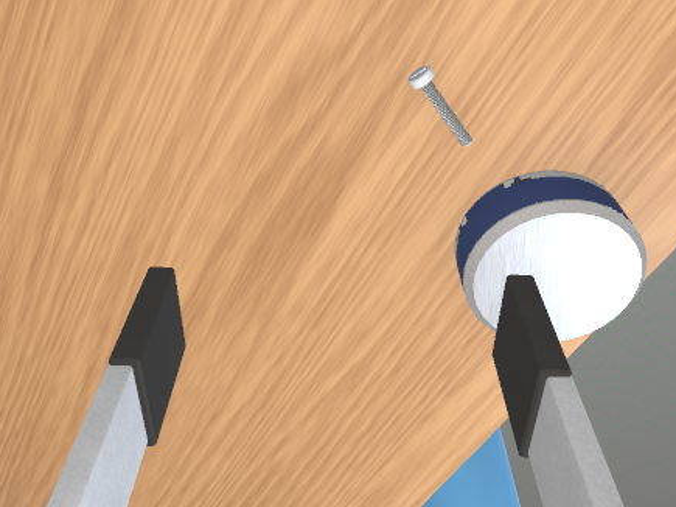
Prompt: how far from the bolt are the gripper tips right now
(in inches)
Response: 5.9

Prompt: how far from the can are the gripper tips right now
(in inches)
Response: 6.5

Prompt: how far from the spot at x=216, y=500 are the gripper tips right now
(in inches)
Response: 14.0

